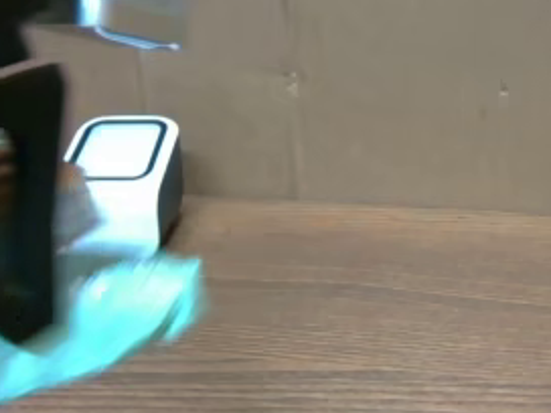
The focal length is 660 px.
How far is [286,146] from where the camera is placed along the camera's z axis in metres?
0.640

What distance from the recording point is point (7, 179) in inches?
7.07

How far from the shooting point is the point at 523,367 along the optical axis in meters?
0.391

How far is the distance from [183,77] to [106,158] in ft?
0.388

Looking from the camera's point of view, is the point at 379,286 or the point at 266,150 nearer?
the point at 379,286

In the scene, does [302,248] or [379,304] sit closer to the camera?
[379,304]

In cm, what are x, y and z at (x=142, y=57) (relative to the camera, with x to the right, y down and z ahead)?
(-12.0, -13.8, 64.8)

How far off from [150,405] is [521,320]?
24.9 cm

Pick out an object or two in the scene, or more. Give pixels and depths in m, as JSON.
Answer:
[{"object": "scanner", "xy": [124, 171], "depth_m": 0.564}]

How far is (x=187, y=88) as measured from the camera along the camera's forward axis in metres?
0.647

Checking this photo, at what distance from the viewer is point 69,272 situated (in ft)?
0.645

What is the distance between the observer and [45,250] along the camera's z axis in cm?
18.8

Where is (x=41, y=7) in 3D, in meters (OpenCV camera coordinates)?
(-0.056, -0.049, 0.174)

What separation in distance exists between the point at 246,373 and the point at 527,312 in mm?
201

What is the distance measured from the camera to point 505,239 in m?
0.550

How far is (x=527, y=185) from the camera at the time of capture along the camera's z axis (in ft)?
1.917

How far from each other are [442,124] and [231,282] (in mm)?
237

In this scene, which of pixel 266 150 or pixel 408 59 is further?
pixel 266 150
